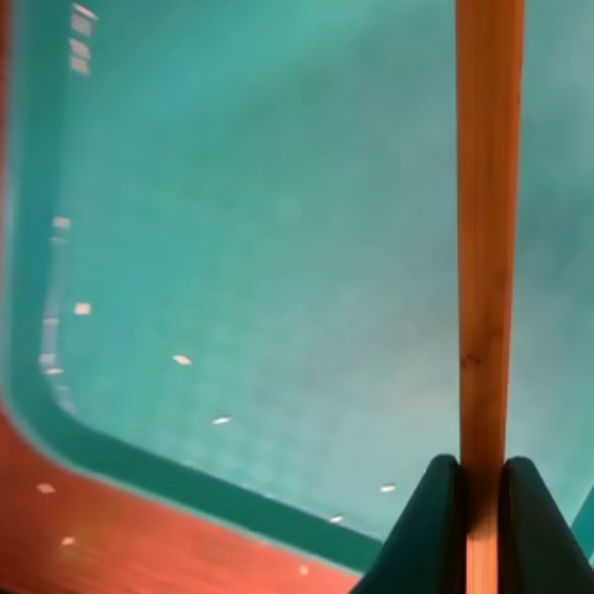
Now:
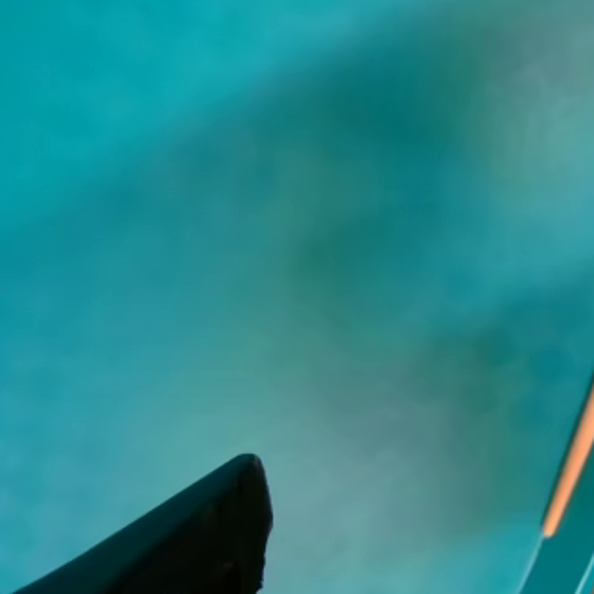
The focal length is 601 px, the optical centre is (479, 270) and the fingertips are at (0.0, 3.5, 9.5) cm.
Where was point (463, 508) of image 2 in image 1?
[574, 372]
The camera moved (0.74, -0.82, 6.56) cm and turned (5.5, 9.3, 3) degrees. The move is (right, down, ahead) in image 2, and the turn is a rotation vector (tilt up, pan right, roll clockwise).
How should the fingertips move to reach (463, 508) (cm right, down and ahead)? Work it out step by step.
Match in image 1: (574, 372)
Lens distortion: small
Without the rotation = (574, 372) rotated by (-5.5, -9.3, -3) degrees = (483, 428)
Parallax in y = 428 - 508 = -80 px
Pixels from centre = 428 - 270 = 158 px
Depth = (focal length × move down - pixels from centre × move ahead) / parallax = (601 × (-0.82) - 158 × 6.56) / (-80) = (-492.82 - 1036.48) / (-80) = -1529.3 / (-80) = 19.1 cm
Right of the camera = (x - centre x) × depth / focal length = (463 - 479) × 19.1 / 601 = -0.5 cm
Down from the camera = (y - centre y) × depth / focal length = (508 - 270) × 19.1 / 601 = 7.6 cm
From the fingertips = (right, down, depth) - fingertips = (-0.5, 7.6, 19.1) - (0.0, 3.5, 9.5) = (-0.5, 4.1, 9.6) cm
Between the fingers? no
